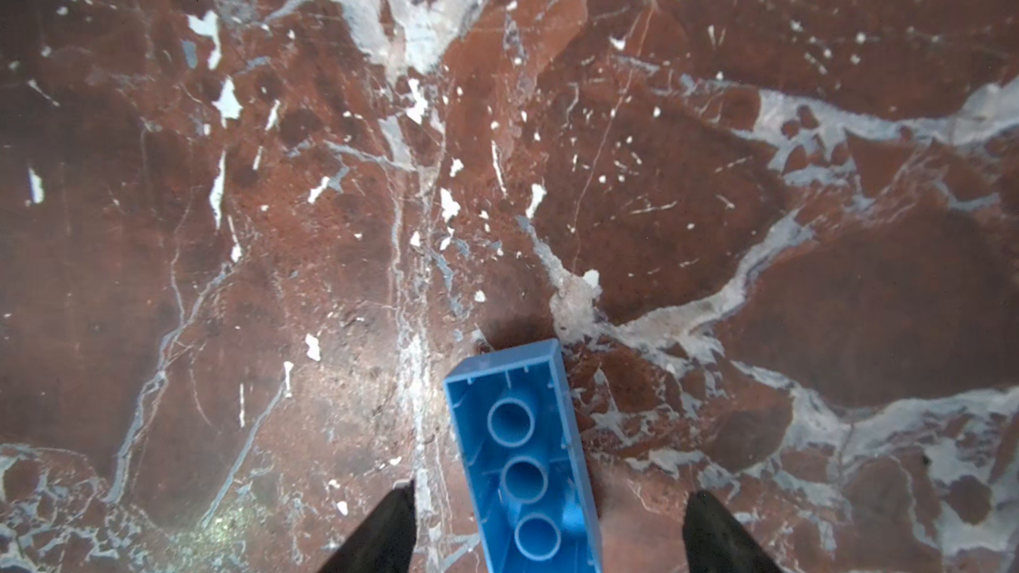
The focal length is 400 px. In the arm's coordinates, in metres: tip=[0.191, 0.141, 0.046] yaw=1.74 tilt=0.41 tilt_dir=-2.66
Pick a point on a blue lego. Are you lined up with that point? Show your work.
Blue lego: at (509, 396)
Going straight down, the gripper lands at: (547, 468)
Gap right in the image ~ -0.011 m
Gap up in the image ~ 0.019 m
Image right, in the arm's axes = (cos(yaw), sin(yaw)) = (cos(1.74), sin(1.74)) = (-0.168, 0.986)
Image up, in the arm's axes = (-sin(yaw), cos(yaw)) = (-0.986, -0.168)
Move = gap right * image right + gap up * image up = -0.011 * (-0.168, 0.986) + 0.019 * (-0.986, -0.168) = (-0.017, -0.014) m
Goal = tip + move = (0.191, 0.141) + (-0.017, -0.014) = (0.174, 0.127) m
Distance to move = sqrt((-0.017)**2 + (-0.014)**2) = 0.022 m
Lined up (within 0.02 m)? 0.022 >= 0.02, so no
